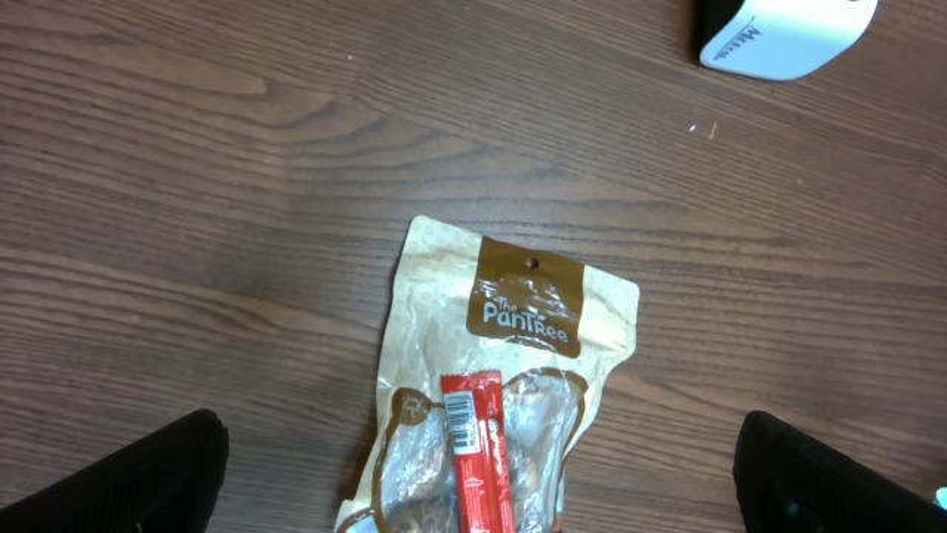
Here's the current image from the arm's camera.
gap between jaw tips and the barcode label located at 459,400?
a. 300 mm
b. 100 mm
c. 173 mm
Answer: c
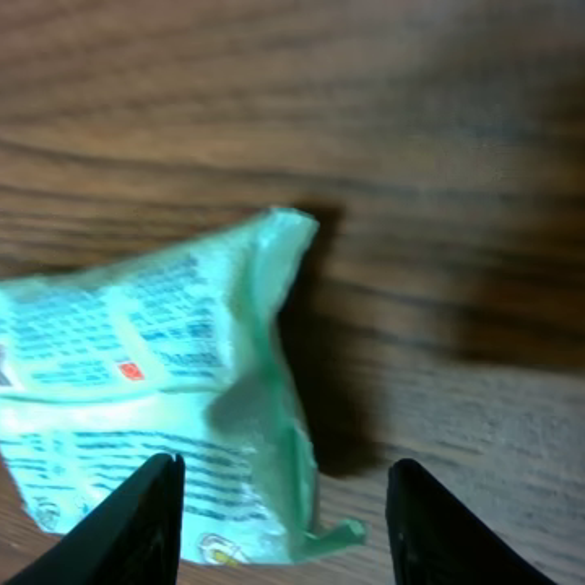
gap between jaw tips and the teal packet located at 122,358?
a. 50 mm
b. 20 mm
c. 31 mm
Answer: a
